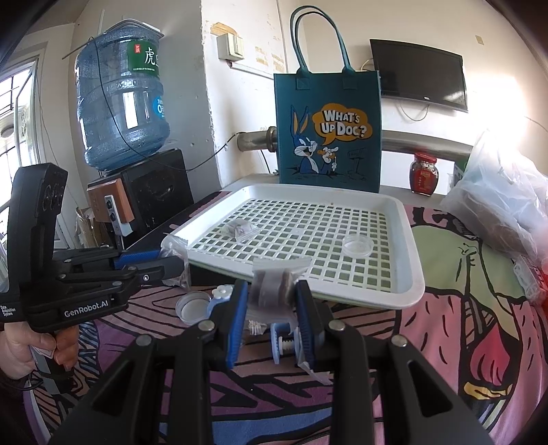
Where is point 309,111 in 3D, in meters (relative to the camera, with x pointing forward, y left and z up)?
(0.441, -0.091, 0.288)

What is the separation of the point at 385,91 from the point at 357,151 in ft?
3.809

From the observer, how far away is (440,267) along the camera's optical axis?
210 mm

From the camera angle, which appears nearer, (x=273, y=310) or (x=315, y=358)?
(x=315, y=358)

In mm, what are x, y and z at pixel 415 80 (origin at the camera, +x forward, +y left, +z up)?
(897, -991, 1038)

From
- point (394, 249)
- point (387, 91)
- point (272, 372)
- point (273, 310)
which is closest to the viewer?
point (273, 310)

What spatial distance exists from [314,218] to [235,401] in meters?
0.282

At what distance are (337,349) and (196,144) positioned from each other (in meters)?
0.628

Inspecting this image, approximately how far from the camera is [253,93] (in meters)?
0.656

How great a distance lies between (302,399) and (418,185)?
526mm

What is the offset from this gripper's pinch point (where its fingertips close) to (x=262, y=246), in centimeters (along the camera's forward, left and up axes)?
(15.6, 1.3, 1.6)

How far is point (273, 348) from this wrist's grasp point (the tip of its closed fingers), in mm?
55

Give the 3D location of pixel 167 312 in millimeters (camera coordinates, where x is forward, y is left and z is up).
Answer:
(201, 115, -90)

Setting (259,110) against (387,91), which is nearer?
(259,110)

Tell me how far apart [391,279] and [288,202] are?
251 mm

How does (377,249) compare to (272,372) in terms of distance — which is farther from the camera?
(377,249)

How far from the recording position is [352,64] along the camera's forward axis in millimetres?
1083

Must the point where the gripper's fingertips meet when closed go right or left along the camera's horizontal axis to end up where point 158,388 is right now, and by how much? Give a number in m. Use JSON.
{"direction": "left", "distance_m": 0.042}

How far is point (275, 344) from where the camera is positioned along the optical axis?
146 mm

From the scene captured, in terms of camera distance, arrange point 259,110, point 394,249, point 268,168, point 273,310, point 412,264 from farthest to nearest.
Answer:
1. point 268,168
2. point 259,110
3. point 394,249
4. point 412,264
5. point 273,310

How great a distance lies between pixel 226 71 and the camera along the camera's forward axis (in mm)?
502

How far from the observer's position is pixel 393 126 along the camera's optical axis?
1.214 m

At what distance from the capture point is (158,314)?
198mm

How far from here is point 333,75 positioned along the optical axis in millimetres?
376

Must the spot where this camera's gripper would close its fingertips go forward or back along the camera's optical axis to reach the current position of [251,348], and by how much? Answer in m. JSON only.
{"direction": "forward", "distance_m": 0.034}

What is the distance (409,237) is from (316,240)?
0.409 ft

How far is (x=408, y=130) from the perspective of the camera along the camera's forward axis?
117.2cm
